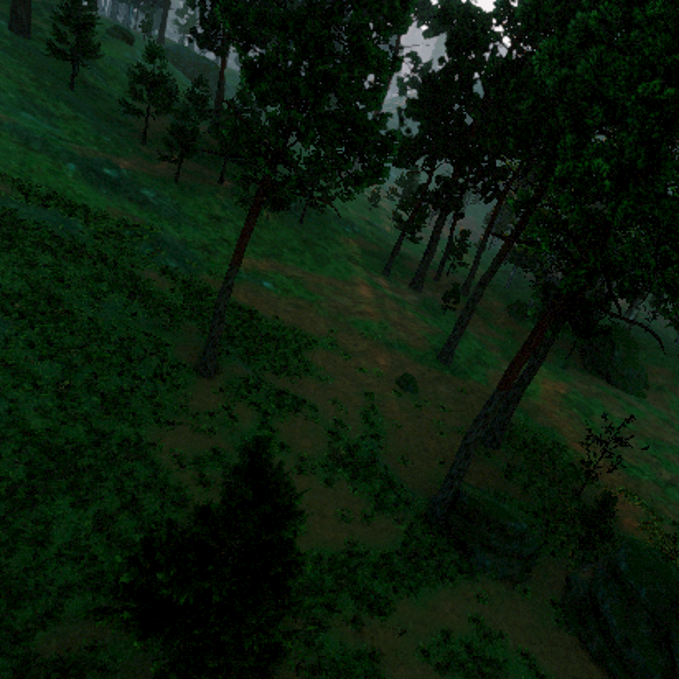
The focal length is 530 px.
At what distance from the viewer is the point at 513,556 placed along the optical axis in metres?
23.8

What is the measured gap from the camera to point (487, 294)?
63.0 m

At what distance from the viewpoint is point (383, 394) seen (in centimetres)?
3420

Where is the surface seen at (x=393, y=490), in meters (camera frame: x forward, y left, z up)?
(26.26, -2.79, -7.50)

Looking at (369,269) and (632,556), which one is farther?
(369,269)

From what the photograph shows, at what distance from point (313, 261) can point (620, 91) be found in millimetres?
34167

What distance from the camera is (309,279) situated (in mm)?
44449

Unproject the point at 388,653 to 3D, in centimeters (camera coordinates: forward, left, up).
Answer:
(1869, -181, -1103)

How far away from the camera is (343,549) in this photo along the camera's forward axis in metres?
22.3

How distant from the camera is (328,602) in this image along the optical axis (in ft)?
64.9

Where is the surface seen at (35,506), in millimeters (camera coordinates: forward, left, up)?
(18625, 9665, -5397)

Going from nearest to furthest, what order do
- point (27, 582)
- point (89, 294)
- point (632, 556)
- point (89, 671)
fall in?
point (89, 671) → point (27, 582) → point (632, 556) → point (89, 294)

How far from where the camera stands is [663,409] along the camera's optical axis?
1975 inches

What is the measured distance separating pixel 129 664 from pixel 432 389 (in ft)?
83.0

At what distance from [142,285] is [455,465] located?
2023cm

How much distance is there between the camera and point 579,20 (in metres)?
17.7

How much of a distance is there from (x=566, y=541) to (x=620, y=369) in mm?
30999

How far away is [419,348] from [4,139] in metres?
31.0

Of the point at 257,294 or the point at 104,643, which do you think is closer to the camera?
the point at 104,643

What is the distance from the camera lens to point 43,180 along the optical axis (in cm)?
3540

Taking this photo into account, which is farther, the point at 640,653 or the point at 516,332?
the point at 516,332

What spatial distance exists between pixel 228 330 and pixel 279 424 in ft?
26.0

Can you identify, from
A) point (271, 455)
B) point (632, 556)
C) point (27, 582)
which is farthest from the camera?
point (632, 556)
